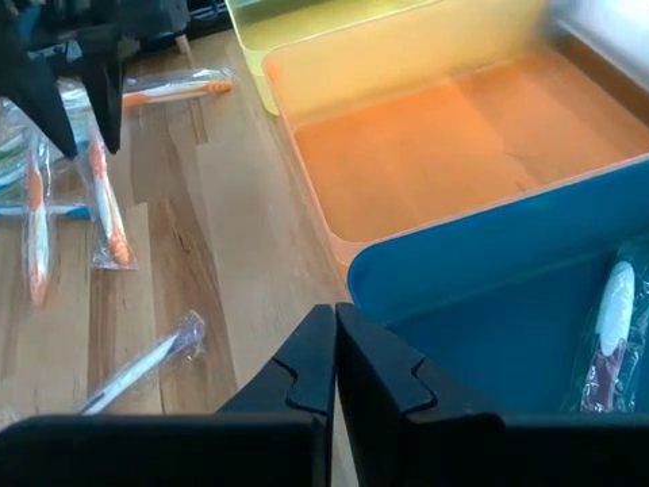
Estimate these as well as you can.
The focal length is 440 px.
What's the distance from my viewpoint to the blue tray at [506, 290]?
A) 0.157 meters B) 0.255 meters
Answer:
B
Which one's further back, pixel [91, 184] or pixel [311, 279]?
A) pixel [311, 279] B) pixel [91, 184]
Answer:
B
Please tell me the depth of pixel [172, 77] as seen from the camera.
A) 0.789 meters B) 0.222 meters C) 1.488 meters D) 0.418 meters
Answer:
D
